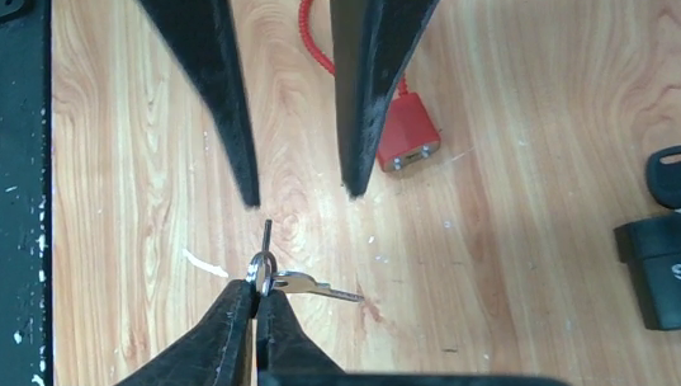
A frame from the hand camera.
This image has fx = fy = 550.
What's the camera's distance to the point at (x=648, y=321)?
Around 252 millimetres.
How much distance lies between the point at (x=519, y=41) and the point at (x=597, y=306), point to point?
I get 145 millimetres.
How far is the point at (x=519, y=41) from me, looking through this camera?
Maybe 314 millimetres.
